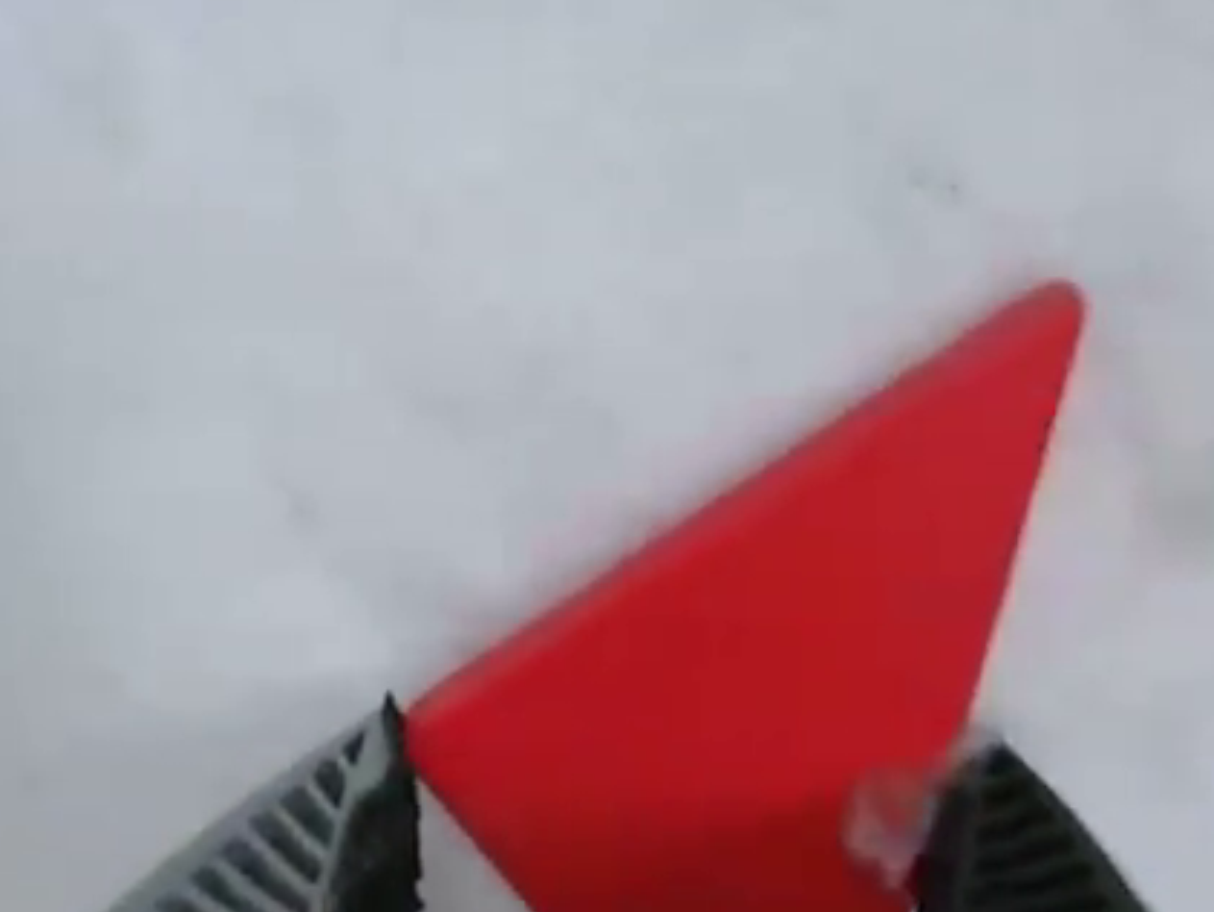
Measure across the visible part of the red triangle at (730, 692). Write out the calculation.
Real size ≈ 3.8 cm
Edges: (524, 632), (939, 754)
Apparent size = √((939 − 524)² + (754 − 632)²) = 433 px
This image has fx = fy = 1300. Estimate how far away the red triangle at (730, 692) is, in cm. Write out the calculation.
Depth = focal length × real size / apparent size = 1300 × 3.8 / 433 = 11.4 cm
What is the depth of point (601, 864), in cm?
12.1
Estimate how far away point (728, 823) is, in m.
0.119
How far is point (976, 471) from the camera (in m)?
0.108
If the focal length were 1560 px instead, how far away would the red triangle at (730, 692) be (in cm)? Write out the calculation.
Depth = focal length × real size / apparent size = 1560 × 3.8 / 433 = 13.7 cm
